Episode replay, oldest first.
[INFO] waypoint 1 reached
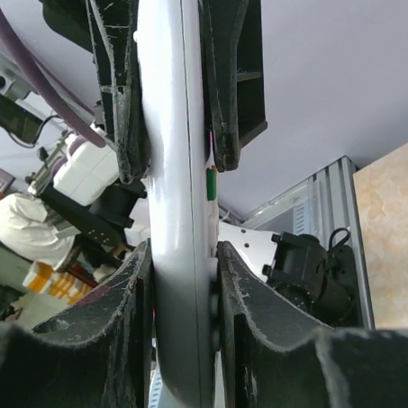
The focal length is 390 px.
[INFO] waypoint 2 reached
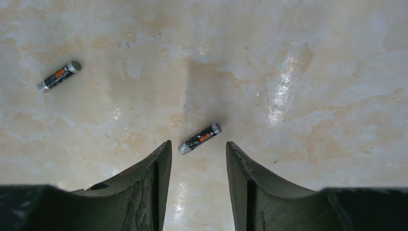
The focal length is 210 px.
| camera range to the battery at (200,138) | 18.1 cm |
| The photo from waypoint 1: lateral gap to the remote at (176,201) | Left by 0.2 cm |
